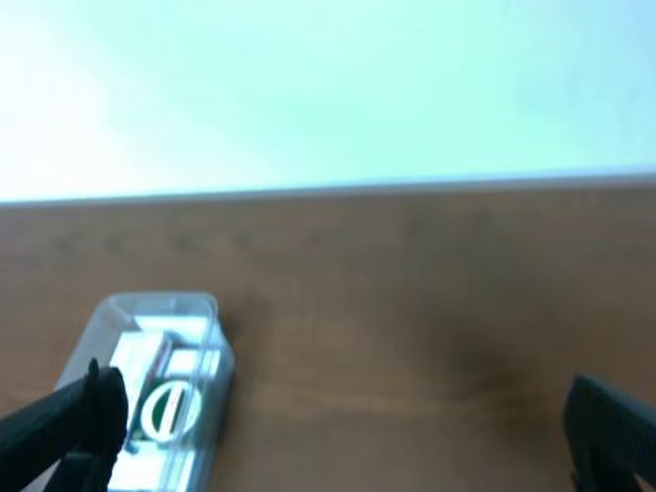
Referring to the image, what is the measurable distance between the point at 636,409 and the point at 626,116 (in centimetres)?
60.8

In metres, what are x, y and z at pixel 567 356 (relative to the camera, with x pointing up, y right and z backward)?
(-0.116, 0.254, -0.457)

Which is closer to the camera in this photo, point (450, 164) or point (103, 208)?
point (450, 164)

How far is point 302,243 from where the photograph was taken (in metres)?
0.623

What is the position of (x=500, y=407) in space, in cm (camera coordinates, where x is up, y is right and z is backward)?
(-16.1, 17.2, -43.3)

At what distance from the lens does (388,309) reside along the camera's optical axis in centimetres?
52.9

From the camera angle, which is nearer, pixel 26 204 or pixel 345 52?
pixel 345 52

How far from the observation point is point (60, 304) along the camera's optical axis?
0.615 metres

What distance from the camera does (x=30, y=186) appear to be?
75.3 centimetres

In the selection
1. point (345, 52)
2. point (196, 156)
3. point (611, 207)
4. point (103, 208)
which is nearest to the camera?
point (345, 52)

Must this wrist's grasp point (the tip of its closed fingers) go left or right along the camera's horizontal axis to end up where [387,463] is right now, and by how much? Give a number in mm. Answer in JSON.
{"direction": "right", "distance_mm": 53}

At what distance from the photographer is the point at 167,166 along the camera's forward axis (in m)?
0.685

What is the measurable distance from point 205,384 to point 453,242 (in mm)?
348

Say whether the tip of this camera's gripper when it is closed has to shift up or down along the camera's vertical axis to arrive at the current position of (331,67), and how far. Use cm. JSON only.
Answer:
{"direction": "up", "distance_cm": 25.2}

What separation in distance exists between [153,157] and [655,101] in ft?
2.247

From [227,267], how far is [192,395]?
8.46 inches

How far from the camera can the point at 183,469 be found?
412 mm

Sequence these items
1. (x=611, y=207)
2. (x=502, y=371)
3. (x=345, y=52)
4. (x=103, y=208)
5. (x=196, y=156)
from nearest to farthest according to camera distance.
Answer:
(x=502, y=371) < (x=345, y=52) < (x=611, y=207) < (x=196, y=156) < (x=103, y=208)

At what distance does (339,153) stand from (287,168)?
3.30 inches

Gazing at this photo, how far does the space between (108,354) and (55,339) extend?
15.9 centimetres

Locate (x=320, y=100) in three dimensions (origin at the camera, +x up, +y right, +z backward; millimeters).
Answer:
(189, -9, -575)

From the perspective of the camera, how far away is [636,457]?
7.2cm

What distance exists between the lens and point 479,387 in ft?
1.478

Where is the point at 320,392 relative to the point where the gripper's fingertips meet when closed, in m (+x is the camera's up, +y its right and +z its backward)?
(-0.122, -0.011, -0.379)

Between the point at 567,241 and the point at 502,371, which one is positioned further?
the point at 567,241

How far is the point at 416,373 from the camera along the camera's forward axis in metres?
0.471

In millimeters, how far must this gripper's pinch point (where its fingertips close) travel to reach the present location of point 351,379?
399
